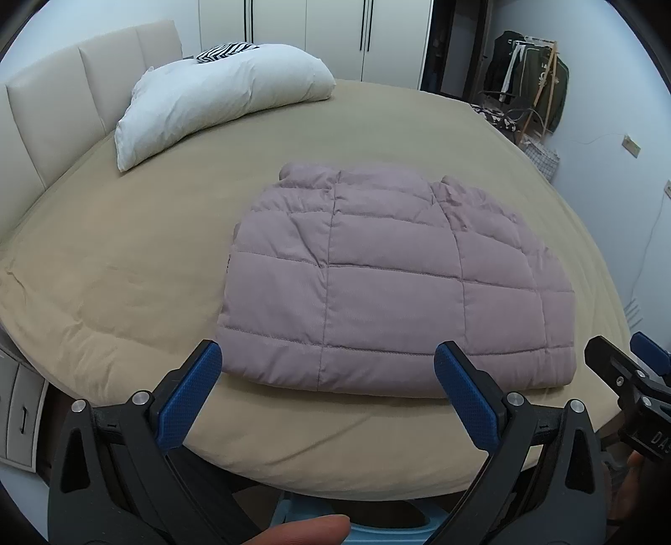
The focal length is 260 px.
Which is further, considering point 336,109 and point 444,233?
point 336,109

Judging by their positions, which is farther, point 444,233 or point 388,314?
point 444,233

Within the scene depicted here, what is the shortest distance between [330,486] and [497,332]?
0.676 feet

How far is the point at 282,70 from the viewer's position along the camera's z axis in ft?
2.04

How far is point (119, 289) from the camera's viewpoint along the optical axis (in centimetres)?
26.1

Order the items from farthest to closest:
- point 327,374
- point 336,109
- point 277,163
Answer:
point 336,109 → point 277,163 → point 327,374

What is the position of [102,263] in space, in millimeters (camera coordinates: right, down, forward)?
(-331, -13, 279)

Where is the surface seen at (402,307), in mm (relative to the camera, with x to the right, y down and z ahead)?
(67, 31, 223)

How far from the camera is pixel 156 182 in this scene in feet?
1.33

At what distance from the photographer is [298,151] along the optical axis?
47.5 centimetres

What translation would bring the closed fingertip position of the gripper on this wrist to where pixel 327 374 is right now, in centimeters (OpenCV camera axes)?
(0.0, 4.2, 5.3)

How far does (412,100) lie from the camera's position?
895 millimetres

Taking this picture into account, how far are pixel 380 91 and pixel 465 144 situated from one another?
581 mm

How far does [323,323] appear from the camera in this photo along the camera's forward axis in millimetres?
208

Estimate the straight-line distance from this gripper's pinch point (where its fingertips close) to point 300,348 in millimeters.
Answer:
68

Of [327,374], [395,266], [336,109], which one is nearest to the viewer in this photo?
[327,374]

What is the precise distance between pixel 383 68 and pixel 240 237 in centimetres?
201.0

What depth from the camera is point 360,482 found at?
0.17 meters

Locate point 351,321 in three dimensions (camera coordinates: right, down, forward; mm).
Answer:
(20, 41, 208)

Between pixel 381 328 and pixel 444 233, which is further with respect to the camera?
pixel 444 233

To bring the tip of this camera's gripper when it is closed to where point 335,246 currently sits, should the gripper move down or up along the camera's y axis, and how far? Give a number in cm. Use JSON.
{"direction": "up", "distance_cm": 6.1}

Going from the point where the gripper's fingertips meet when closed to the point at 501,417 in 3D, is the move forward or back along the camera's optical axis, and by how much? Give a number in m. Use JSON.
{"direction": "back", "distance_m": 0.073}

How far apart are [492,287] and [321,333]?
19.5cm

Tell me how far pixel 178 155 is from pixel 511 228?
0.66 meters

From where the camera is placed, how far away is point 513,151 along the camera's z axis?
66.9cm

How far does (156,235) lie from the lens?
315 millimetres

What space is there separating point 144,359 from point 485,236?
1.430 ft
